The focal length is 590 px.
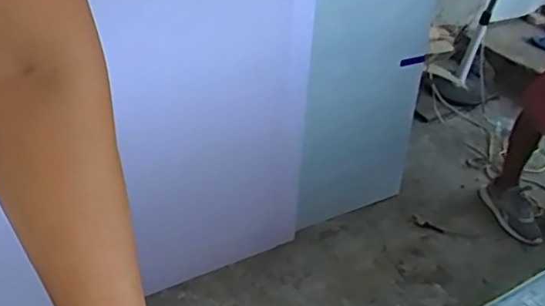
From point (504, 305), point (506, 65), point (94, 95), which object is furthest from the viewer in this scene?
point (506, 65)

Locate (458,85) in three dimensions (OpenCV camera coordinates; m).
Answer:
(0.753, -0.274, 2.483)

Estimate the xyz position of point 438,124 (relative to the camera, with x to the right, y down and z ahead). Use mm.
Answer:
(642, -111, 2367)

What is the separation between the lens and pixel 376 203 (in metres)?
1.875

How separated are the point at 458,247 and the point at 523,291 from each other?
1197mm

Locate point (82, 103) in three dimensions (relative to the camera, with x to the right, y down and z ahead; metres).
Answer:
(-0.116, -0.030, 0.350)

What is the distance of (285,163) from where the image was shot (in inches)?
59.76

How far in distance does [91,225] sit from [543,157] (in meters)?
2.279

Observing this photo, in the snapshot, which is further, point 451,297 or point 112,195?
point 451,297

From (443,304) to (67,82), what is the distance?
5.062 feet

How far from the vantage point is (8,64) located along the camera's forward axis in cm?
33.4

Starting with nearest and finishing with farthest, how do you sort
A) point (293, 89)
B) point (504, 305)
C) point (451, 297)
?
point (504, 305)
point (293, 89)
point (451, 297)

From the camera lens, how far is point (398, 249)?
179.8cm

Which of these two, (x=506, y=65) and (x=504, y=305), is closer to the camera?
(x=504, y=305)

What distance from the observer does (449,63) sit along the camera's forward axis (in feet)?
8.069

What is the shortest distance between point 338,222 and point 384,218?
142mm

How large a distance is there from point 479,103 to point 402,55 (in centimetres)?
97.3

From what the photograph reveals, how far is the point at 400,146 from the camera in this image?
76.17 inches

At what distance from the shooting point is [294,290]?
1614mm

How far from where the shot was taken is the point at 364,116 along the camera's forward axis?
1.828 metres

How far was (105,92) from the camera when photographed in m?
0.367

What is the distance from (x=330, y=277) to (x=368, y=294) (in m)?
0.115
